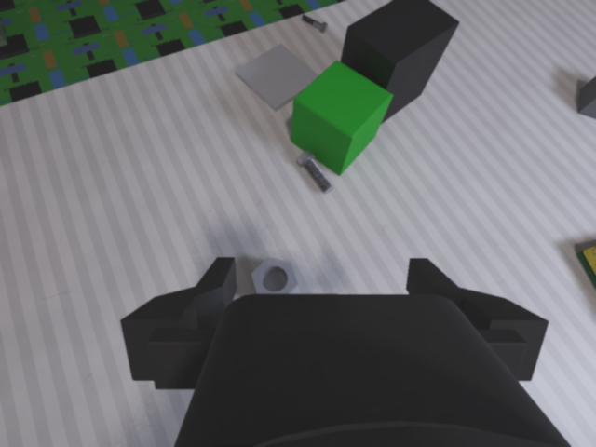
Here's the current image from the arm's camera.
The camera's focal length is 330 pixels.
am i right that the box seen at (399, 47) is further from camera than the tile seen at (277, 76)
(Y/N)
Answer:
N
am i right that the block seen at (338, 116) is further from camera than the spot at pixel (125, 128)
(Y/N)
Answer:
N
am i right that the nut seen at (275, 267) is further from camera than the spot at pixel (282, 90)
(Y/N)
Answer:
N
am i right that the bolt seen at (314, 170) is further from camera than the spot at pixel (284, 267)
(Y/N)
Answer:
Y
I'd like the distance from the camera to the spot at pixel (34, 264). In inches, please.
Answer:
10.4 inches
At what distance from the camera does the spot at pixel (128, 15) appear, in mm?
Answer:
1295 millimeters
